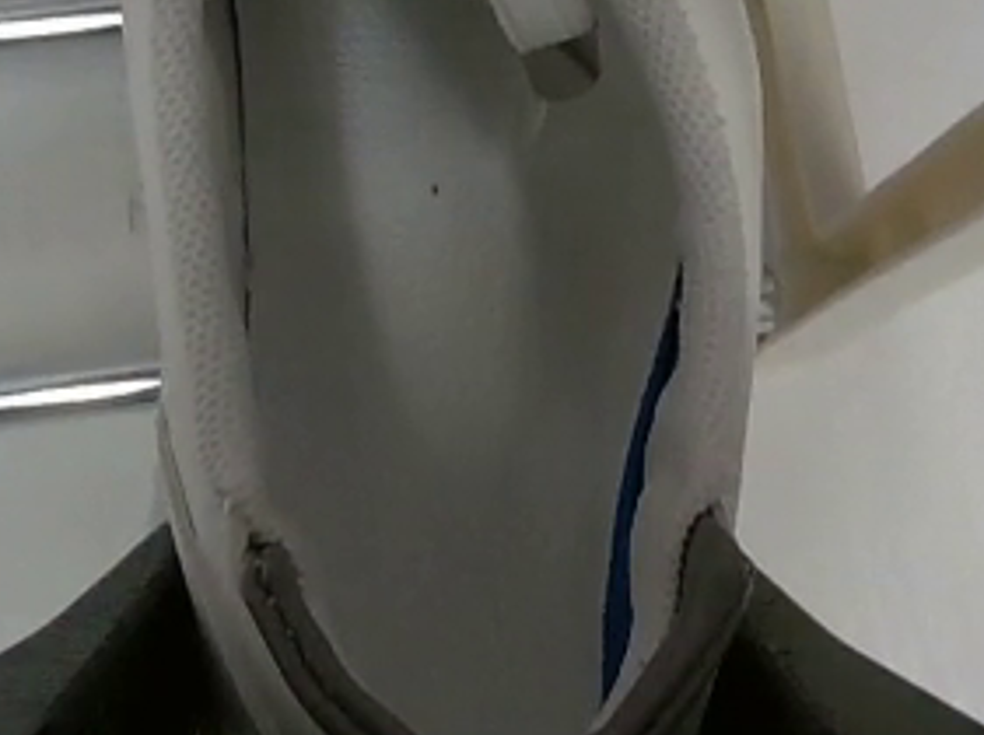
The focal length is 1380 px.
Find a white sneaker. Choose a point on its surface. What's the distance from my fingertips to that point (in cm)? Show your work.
Where the fingertips would meet: pixel (453, 553), depth ≈ 14.9 cm
White sneaker: pixel (442, 75), depth ≈ 13.5 cm
Forward = object depth − fingertip depth = 13.5 − 14.9 = -1.4 cm
Right of the fingertips ≈ -0.1 cm
Down from the fingertips ≈ -4.9 cm
Straight-line distance = √(forward² + right² + down²) = √((-1.4)² + (-0.1)² + (-4.9)²) = 5.1 cm
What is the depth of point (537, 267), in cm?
13.9
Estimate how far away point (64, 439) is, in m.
0.225
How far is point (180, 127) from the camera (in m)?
0.108
